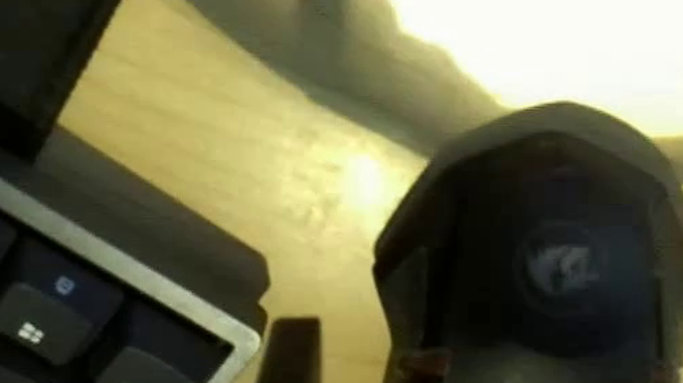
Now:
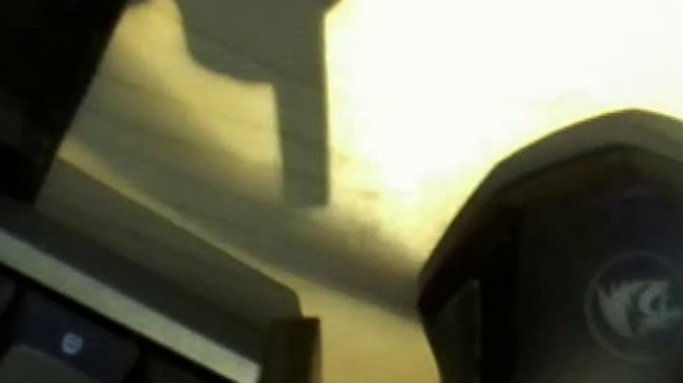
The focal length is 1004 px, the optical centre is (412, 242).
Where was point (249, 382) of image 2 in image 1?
[222, 334]
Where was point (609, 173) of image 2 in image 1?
[542, 155]
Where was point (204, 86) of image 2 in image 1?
[191, 65]
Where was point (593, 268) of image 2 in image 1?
[522, 234]
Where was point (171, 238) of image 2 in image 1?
[155, 201]
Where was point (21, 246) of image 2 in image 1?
[23, 198]
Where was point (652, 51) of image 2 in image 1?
[582, 51]
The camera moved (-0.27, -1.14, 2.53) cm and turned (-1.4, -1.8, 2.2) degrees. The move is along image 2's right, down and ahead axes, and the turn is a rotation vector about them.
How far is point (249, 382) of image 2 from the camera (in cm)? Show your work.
Match in image 1: (222, 334)
Lens distortion: small
With the camera's turn undone = (222, 334) rotated by (1.4, 1.8, -2.2) degrees = (258, 315)
Shift in y = 315 - 382 = -67 px
Pixels from centre = 315 - 242 = 73 px
Depth = (focal length × move down - pixels from centre × move ahead) / shift = (1004 × (-1.14) - 73 × 2.53) / (-67) = (-1144.56 - 184.69) / (-67) = -1329.25 / (-67) = 19.8 cm
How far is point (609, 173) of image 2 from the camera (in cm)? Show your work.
Match in image 1: (542, 155)
Lens distortion: small
With the camera's turn undone = (542, 155) rotated by (1.4, 1.8, -2.2) degrees = (571, 124)
Shift in y = 124 - 173 = -49 px
Pixels from centre = 124 - 242 = -118 px
Depth = (focal length × move down - pixels from centre × move ahead) / shift = (1004 × (-1.14) - (-118) × 2.53) / (-49) = (-1144.56 - (-298.54)) / (-49) = -846.02 / (-49) = 17.3 cm
